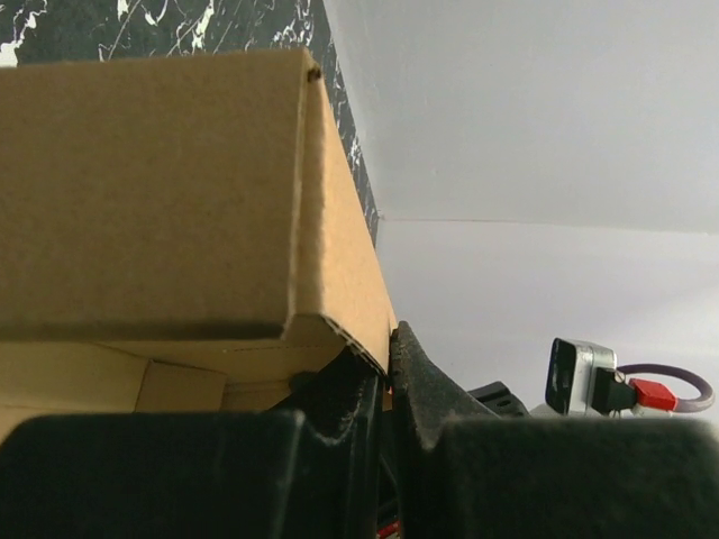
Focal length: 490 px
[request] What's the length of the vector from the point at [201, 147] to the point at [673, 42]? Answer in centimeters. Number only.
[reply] 66
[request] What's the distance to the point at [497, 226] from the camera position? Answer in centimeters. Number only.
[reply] 95
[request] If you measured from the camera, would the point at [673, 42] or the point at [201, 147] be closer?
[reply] point at [201, 147]
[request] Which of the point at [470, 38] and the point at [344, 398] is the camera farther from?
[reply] point at [470, 38]
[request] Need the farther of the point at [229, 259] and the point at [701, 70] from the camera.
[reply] point at [701, 70]
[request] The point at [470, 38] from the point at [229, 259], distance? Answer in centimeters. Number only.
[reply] 60
